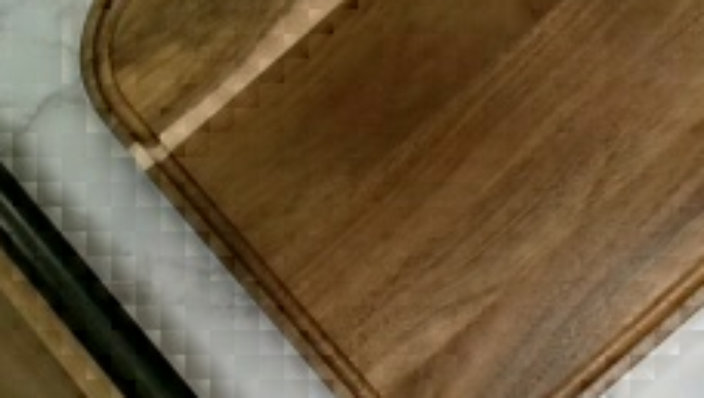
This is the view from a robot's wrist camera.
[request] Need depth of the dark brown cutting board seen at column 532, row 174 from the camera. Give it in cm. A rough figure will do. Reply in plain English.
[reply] The dark brown cutting board seen at column 532, row 174 lies at roughly 44 centimeters from the camera.
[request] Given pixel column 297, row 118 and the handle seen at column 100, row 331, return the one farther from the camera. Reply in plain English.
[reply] From the camera's viewpoint, the farther of pixel column 297, row 118 and the handle seen at column 100, row 331 is pixel column 297, row 118.
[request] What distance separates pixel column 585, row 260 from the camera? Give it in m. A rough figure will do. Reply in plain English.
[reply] Pixel column 585, row 260 has a depth from the camera of 0.43 meters.
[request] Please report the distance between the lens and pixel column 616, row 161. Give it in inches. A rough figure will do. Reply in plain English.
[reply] Looking through the camera, pixel column 616, row 161 is about 17 inches away.
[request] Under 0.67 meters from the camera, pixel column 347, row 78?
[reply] yep
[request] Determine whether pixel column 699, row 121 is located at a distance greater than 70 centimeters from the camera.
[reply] nope
